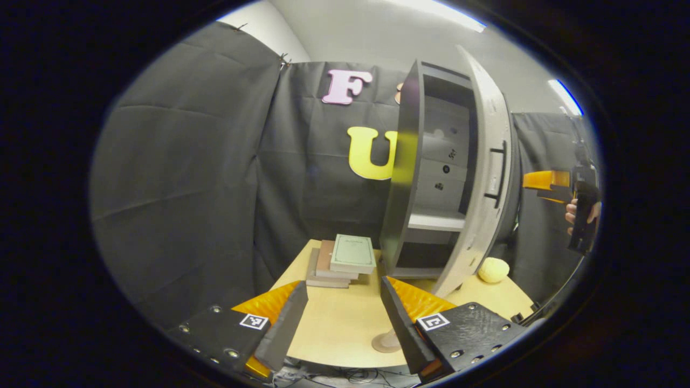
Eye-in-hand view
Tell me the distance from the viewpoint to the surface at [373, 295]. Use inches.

22.2 inches

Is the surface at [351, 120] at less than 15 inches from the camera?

No

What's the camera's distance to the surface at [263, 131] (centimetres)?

89.4 centimetres

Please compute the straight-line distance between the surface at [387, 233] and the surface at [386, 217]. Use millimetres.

98 millimetres

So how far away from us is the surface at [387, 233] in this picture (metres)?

0.686 metres

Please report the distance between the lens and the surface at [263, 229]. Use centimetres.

96.8 centimetres

